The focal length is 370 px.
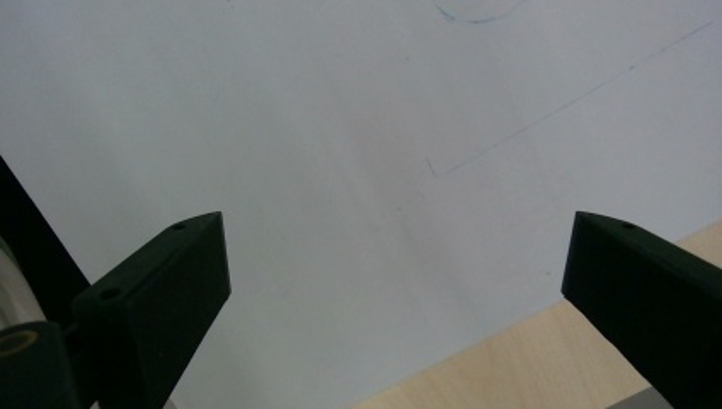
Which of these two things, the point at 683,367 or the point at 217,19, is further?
the point at 217,19

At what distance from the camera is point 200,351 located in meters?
0.282

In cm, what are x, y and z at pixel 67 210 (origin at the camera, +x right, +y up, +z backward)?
(-21.2, -0.5, -26.6)

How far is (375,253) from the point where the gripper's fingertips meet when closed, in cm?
16.5

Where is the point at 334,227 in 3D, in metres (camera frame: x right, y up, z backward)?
(-0.019, -0.017, -0.272)

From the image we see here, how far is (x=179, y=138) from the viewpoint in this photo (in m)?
0.261

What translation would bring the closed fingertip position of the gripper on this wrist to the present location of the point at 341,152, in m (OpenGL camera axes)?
(-0.022, 0.043, -0.152)

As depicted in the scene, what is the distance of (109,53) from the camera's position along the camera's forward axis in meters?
0.253

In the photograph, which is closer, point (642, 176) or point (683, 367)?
point (683, 367)

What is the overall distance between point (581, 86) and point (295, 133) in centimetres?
20.6

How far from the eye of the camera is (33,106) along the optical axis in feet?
0.842

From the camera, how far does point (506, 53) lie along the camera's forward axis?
0.847 feet

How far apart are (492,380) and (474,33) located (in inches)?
10.29

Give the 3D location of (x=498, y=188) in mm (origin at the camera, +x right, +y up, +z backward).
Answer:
(101, 12, -270)

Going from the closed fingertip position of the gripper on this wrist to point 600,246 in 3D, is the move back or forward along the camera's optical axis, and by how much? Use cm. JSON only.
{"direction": "back", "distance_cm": 3.1}

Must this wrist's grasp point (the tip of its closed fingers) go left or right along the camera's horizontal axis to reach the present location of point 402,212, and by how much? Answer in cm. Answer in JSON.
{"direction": "right", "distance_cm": 2.2}

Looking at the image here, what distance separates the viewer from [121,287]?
6.1 cm

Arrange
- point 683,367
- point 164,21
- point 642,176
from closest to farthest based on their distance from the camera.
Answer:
1. point 683,367
2. point 164,21
3. point 642,176

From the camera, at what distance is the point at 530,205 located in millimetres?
272

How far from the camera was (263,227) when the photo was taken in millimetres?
271

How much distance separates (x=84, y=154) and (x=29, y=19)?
94mm

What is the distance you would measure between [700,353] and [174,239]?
99 mm

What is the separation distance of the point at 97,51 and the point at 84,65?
0.014 m

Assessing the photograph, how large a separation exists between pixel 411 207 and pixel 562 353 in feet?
0.553

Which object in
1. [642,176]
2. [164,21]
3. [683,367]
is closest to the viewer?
[683,367]

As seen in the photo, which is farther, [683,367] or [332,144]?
[332,144]

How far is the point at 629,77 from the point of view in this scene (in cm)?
26.2
